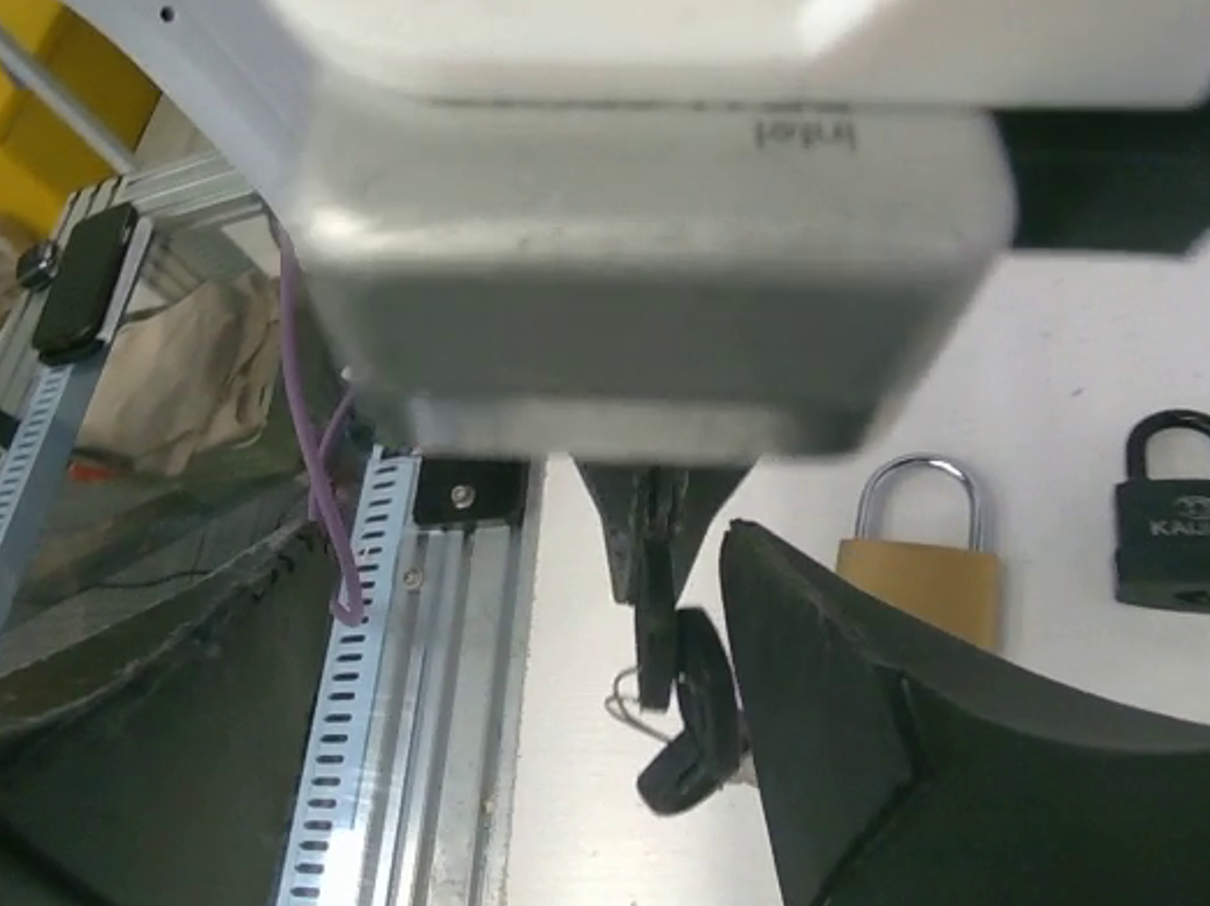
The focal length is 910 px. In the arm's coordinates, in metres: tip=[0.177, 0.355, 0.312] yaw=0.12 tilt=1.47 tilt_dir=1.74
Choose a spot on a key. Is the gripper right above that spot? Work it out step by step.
Key: pixel (687, 684)
Where the gripper would land: (803, 829)
Gap right in the picture ≈ 0.020 m, ignoring height (the point only appears left of the landing spot because of the viewpoint)
Gap up in the picture ≈ -0.020 m, ignoring height (the point only appears above the landing spot because of the viewpoint)
Picture right, in the arm's axes = (cos(yaw), sin(yaw)) = (cos(0.12), sin(0.12)) = (0.993, 0.120)
Picture up, in the arm's axes = (-sin(yaw), cos(yaw)) = (-0.120, 0.993)
Move = gap right × picture right + gap up × picture up = 0.020 × (0.993, 0.120) + (-0.020) × (-0.120, 0.993) = (0.022, -0.017) m
New position = tip + move = (0.177, 0.355) + (0.022, -0.017) = (0.199, 0.338) m
Length of the move = √(0.022² + (-0.017)²) = 0.028 m
Lined up (within 0.02 m)? 0.028 ≥ 0.02, so no
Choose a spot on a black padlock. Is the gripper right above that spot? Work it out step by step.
Black padlock: pixel (1192, 520)
Where the gripper would land: (803, 829)
Gap right in the picture ≈ 0.172 m
Gap up in the picture ≈ 0.099 m
Picture right, in the arm's axes = (cos(yaw), sin(yaw)) = (cos(0.12), sin(0.12)) = (0.993, 0.120)
Picture up, in the arm's axes = (-sin(yaw), cos(yaw)) = (-0.120, 0.993)
Move = gap right × picture right + gap up × picture up = 0.172 × (0.993, 0.120) + 0.099 × (-0.120, 0.993) = (0.159, 0.119) m
New position = tip + move = (0.177, 0.355) + (0.159, 0.119) = (0.336, 0.474) m
Length of the move = √(0.159² + 0.119²) = 0.199 m
Lined up (within 0.02 m)? 0.199 ≥ 0.02, so no
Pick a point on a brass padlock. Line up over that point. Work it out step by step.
Brass padlock: pixel (919, 554)
Where the gripper would land: (803, 829)
Gap right in the picture ≈ 0.069 m
Gap up in the picture ≈ 0.106 m
Picture right, in the arm's axes = (cos(yaw), sin(yaw)) = (cos(0.12), sin(0.12)) = (0.993, 0.120)
Picture up, in the arm's axes = (-sin(yaw), cos(yaw)) = (-0.120, 0.993)
Move = gap right × picture right + gap up × picture up = 0.069 × (0.993, 0.120) + 0.106 × (-0.120, 0.993) = (0.056, 0.114) m
New position = tip + move = (0.177, 0.355) + (0.056, 0.114) = (0.233, 0.469) m
Length of the move = √(0.056² + 0.114²) = 0.127 m
Lined up already (within 0.02 m)? 0.127 ≥ 0.02, so no
